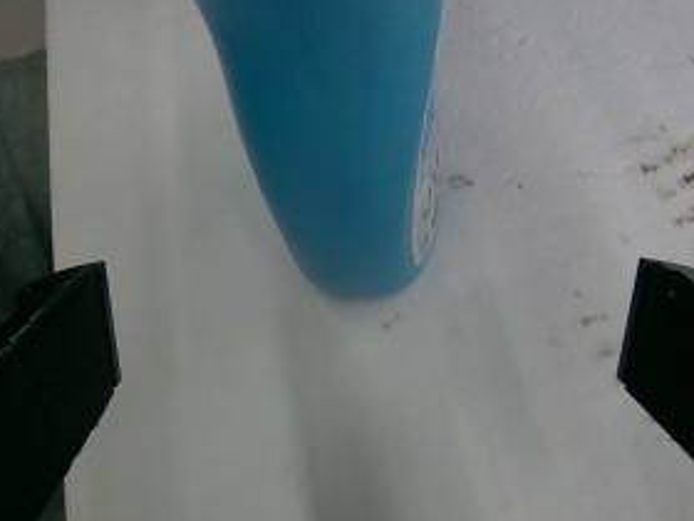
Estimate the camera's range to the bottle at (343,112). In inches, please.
4.1 in or so.
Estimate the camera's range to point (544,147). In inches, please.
8.0 in or so.
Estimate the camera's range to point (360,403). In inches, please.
7.0 in or so.
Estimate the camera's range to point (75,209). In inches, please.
8.6 in or so.
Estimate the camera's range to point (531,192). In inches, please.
7.7 in or so.
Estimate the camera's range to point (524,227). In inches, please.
7.6 in or so.
